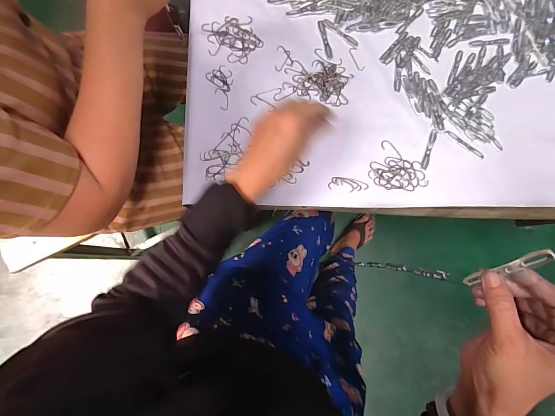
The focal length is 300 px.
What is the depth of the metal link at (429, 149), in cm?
46.6
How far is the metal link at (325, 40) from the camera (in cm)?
48.7
